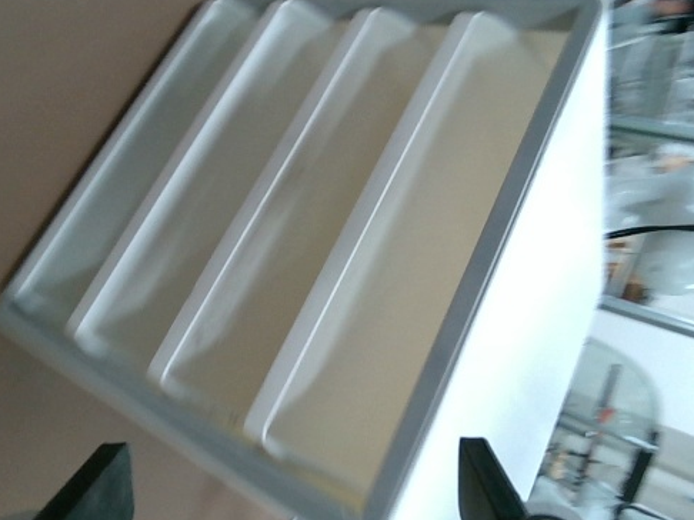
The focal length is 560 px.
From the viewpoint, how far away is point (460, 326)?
0.223m

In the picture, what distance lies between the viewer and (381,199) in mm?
268

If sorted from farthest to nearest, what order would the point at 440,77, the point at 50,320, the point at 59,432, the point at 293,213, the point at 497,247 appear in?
the point at 59,432 > the point at 50,320 > the point at 293,213 > the point at 440,77 > the point at 497,247

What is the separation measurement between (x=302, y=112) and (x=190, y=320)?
0.427 ft

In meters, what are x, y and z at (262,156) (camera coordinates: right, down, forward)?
(-0.053, -0.065, 0.342)

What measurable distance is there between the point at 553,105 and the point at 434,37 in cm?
10.0

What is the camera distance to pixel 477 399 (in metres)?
0.252

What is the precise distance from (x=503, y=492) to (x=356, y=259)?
153 millimetres

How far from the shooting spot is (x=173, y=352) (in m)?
0.277

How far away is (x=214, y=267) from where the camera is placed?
11.22 inches

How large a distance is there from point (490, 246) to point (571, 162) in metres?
0.086

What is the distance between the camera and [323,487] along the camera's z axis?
0.226 metres

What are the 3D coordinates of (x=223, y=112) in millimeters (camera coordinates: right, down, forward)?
(-78, -94, 346)

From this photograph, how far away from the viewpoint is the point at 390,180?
27.0 centimetres

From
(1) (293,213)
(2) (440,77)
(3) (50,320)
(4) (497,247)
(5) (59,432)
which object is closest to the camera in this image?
(4) (497,247)

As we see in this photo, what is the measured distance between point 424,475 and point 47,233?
280mm

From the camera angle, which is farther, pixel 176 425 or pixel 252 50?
pixel 252 50

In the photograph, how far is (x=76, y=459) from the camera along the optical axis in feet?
1.421

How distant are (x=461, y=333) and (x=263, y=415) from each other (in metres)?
0.092

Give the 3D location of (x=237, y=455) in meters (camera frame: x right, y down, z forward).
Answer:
(-0.048, 0.085, 0.242)

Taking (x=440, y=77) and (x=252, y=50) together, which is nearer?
(x=440, y=77)

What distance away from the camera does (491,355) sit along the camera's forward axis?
25.2 centimetres

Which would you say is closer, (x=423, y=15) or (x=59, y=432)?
(x=423, y=15)
